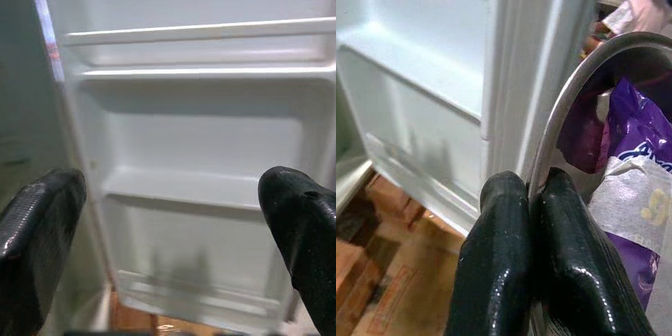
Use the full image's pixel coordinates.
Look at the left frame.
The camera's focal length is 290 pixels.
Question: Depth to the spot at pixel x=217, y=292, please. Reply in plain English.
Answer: The spot at pixel x=217, y=292 has a depth from the camera of 615 millimetres.

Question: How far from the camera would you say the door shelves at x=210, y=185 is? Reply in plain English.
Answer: Along the camera's viewing axis, the door shelves at x=210, y=185 is 472 millimetres out.

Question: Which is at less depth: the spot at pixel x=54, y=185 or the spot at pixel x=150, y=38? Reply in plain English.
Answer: Between the spot at pixel x=54, y=185 and the spot at pixel x=150, y=38, the one closer to the camera is the spot at pixel x=54, y=185.

